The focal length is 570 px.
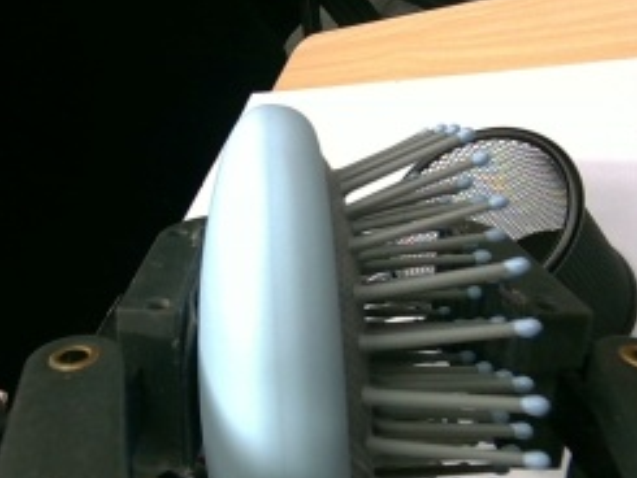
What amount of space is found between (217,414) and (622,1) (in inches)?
17.35

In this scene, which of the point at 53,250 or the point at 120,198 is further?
the point at 120,198

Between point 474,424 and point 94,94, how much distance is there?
1.194 meters

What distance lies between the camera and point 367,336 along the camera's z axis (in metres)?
0.080

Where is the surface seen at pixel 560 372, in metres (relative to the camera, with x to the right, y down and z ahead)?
(0.032, 0.018, 0.079)

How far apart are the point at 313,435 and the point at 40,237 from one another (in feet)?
3.797

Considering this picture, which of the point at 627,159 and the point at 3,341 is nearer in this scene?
the point at 627,159

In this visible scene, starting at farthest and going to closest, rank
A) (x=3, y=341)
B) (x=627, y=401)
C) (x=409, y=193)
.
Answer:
(x=3, y=341) > (x=409, y=193) > (x=627, y=401)

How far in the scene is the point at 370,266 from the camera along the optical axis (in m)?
0.090

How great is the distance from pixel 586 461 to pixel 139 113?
4.104 ft

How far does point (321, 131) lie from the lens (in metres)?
0.508

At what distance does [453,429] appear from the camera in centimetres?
7.8

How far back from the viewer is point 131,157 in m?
1.209

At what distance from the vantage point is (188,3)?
4.151 feet

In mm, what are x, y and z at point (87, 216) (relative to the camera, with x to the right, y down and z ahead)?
(-486, -46, 1150)

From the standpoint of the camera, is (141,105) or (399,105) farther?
(141,105)

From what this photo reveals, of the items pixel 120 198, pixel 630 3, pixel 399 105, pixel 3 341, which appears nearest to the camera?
pixel 630 3

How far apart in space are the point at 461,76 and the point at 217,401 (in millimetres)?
408

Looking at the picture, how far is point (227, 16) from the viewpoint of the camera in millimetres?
1356

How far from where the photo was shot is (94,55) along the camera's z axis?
1.110 meters

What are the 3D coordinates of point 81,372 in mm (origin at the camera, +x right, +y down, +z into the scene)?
(-28, 16, 64)

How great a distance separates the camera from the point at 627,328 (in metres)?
0.277

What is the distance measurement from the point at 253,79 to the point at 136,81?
351 mm
